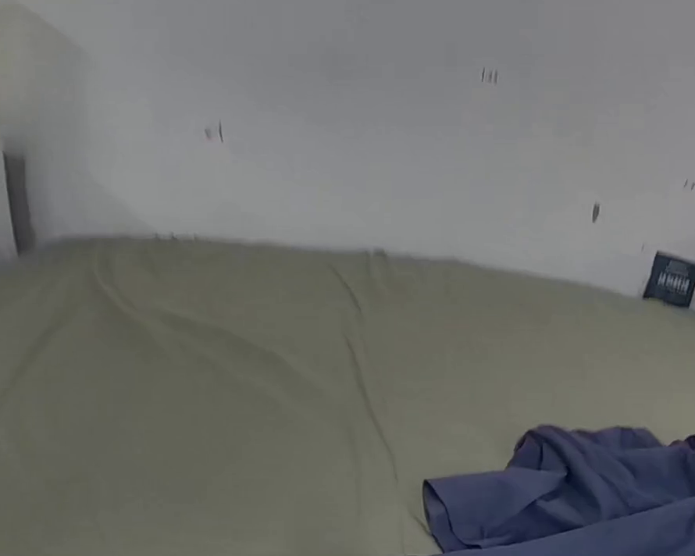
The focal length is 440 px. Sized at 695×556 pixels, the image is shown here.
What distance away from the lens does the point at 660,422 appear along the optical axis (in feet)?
1.414

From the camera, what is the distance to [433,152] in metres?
1.047

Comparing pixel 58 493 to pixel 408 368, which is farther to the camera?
pixel 408 368

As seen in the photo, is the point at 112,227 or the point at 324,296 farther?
the point at 112,227

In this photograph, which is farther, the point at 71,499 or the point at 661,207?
the point at 661,207

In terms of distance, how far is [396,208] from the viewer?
1098 mm

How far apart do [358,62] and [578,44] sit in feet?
1.716

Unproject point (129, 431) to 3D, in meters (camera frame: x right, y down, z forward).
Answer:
(-0.191, 0.121, 0.337)

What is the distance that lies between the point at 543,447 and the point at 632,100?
3.351 feet

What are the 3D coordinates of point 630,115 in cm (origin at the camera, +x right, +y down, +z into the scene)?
(69.0, -46.3, 95.7)

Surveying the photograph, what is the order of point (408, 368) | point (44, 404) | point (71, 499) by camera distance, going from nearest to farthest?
point (71, 499), point (44, 404), point (408, 368)

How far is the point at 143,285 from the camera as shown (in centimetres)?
63.2

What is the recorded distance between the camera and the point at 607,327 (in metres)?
0.700

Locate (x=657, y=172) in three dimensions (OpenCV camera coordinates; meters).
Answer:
(0.799, -0.337, 0.992)

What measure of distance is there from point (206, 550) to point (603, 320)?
75.6cm

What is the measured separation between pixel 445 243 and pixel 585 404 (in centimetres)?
70.5

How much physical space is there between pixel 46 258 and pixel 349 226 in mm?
693

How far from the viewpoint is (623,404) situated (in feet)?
1.507

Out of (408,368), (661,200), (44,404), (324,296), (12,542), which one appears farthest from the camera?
(661,200)

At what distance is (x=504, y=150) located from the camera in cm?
102.9

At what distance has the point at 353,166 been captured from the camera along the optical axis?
3.520ft

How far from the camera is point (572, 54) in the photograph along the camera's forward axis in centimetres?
93.2

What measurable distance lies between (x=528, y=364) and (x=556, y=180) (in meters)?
0.695
